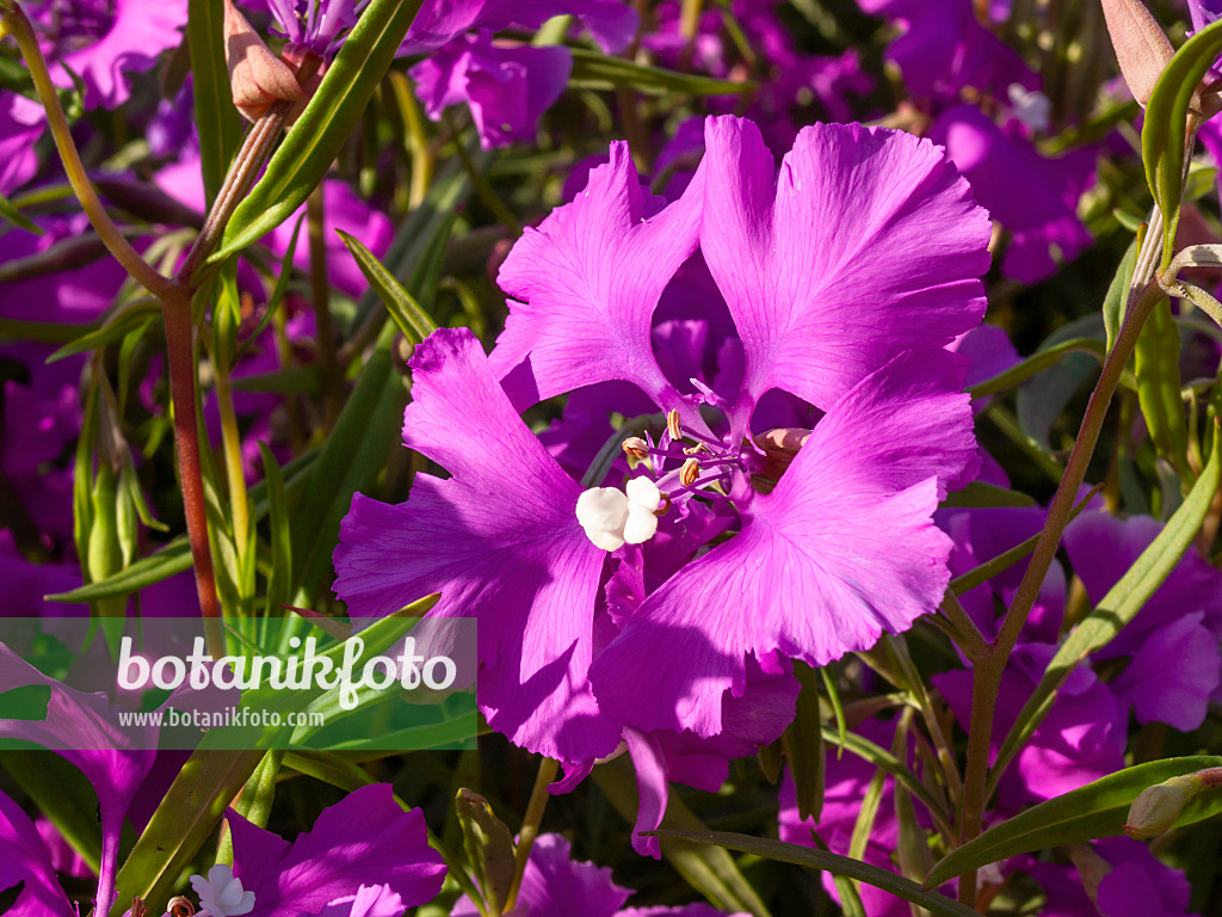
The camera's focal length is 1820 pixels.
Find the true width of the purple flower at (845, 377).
approximately 2.8 cm

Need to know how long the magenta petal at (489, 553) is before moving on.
approximately 2.1 cm

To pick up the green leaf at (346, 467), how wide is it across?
approximately 0.4 cm

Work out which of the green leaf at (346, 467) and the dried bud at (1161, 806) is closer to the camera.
the dried bud

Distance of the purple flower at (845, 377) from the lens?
approximately 8.5 cm

